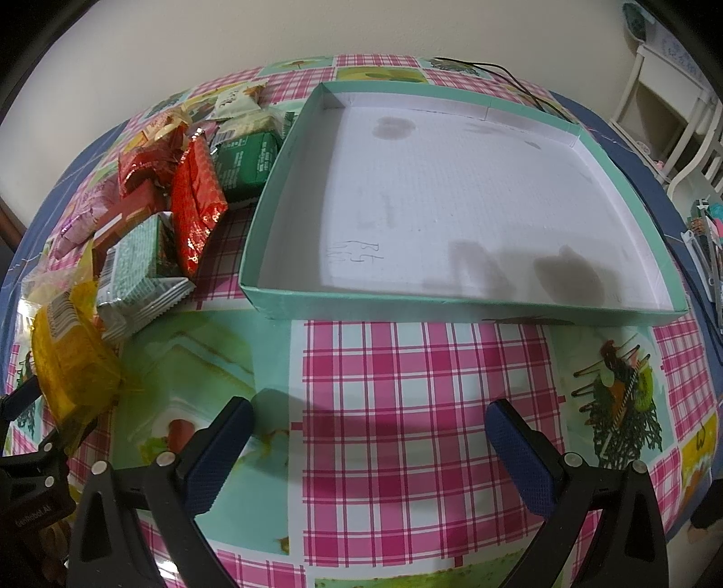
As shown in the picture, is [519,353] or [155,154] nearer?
[519,353]

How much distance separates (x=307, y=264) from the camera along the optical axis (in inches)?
5.50

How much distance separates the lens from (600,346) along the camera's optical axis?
122 mm

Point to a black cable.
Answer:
(509, 77)

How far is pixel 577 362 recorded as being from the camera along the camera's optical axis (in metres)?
0.119

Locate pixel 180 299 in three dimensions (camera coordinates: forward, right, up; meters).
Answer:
(0.124, -0.099, 0.010)

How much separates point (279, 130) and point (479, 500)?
27.1cm

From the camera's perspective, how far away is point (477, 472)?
0.321 ft

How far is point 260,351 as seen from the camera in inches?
4.84

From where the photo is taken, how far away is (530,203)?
0.161 meters

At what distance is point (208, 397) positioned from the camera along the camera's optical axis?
0.113 m

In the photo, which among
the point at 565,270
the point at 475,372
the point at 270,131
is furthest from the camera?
the point at 270,131

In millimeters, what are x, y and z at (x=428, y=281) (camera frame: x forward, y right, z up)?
(135, 31, 19)

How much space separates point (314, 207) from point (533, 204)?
0.499 feet

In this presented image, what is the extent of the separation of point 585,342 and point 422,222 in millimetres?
119

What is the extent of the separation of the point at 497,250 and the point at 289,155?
0.454 feet

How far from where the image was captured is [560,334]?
0.414ft

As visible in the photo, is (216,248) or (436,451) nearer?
(436,451)

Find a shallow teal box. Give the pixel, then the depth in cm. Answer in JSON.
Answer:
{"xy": [470, 308], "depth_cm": 10.5}
